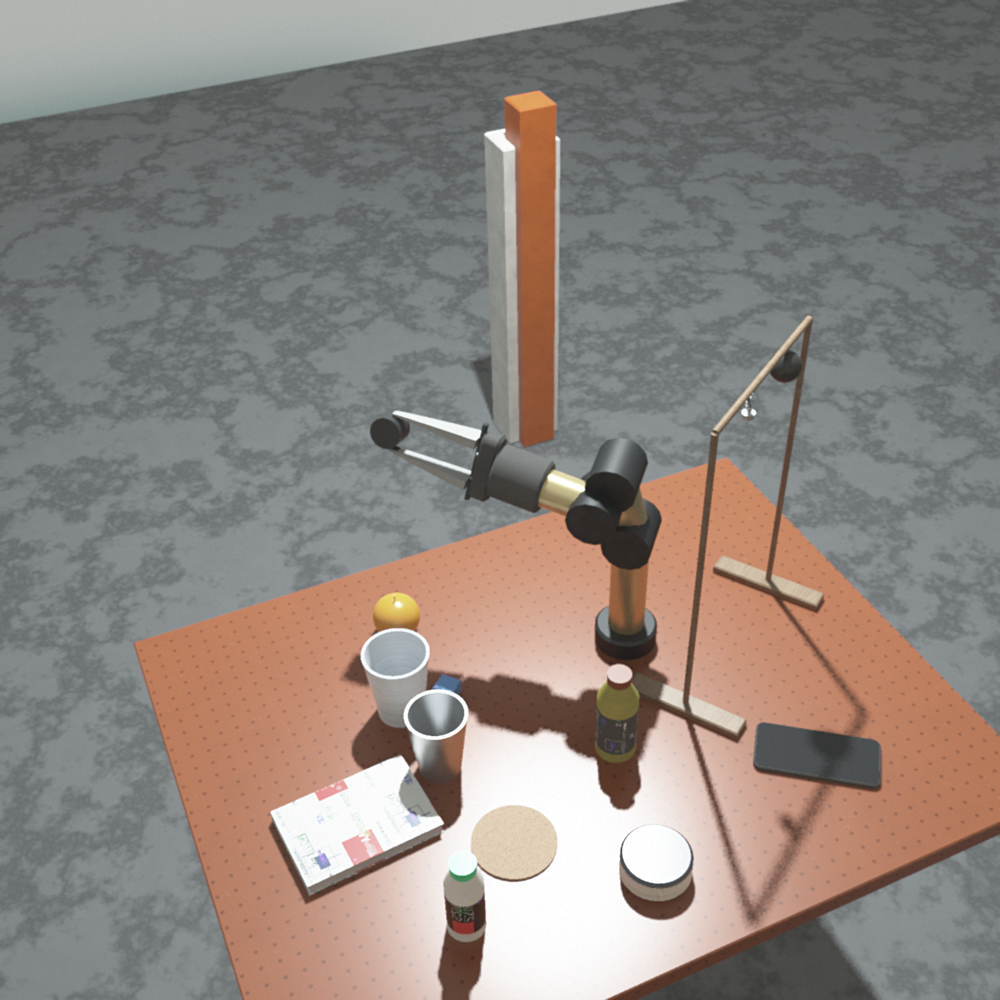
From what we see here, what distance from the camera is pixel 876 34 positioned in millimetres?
5671

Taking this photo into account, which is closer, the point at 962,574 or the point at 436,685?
the point at 436,685

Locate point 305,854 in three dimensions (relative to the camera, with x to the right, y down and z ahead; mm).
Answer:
(-227, 414, 1450)

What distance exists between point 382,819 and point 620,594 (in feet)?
1.396

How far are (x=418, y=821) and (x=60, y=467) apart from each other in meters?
2.174

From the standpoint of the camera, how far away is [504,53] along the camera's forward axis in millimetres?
5590

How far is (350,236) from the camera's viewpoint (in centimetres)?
428.0

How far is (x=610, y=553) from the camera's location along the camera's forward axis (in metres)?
1.588

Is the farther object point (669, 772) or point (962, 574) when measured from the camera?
point (962, 574)

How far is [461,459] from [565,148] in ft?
6.500

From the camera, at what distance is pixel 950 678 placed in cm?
267.0

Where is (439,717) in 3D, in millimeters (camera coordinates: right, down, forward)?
(-76, 272, 1553)

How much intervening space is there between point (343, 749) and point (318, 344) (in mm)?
2327

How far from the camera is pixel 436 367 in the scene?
364.1cm

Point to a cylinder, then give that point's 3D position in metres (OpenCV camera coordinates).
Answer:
(389, 430), at (-0.142, -0.090, 1.599)

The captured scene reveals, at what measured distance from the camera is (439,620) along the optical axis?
1.766m

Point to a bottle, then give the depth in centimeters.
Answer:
[464, 898], 132.6 centimeters

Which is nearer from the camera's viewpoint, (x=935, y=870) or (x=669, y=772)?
(x=669, y=772)

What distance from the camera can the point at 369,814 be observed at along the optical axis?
149.2cm
